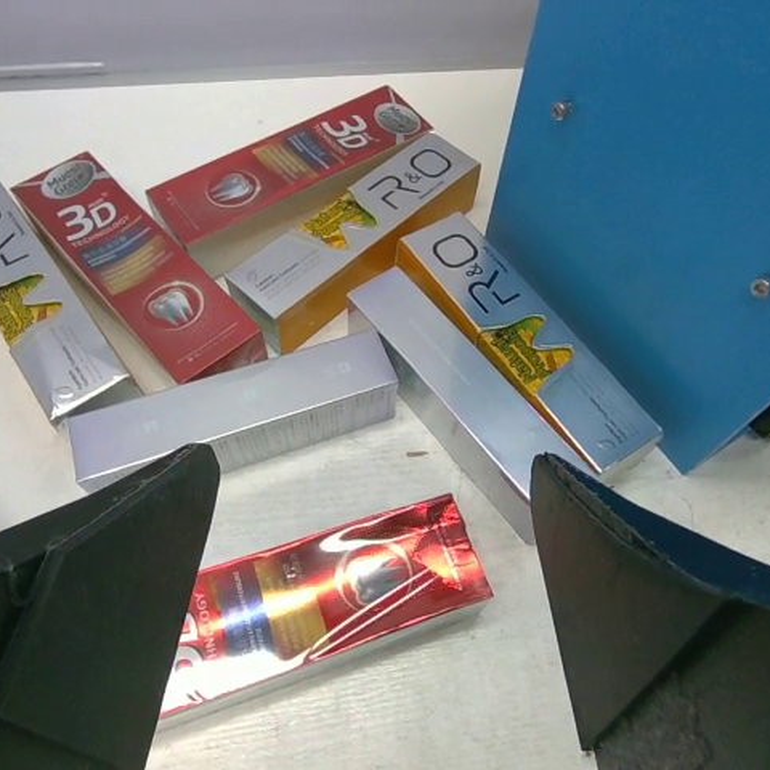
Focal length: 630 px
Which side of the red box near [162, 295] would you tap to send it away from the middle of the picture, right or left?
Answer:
right
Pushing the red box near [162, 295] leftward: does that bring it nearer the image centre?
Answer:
no
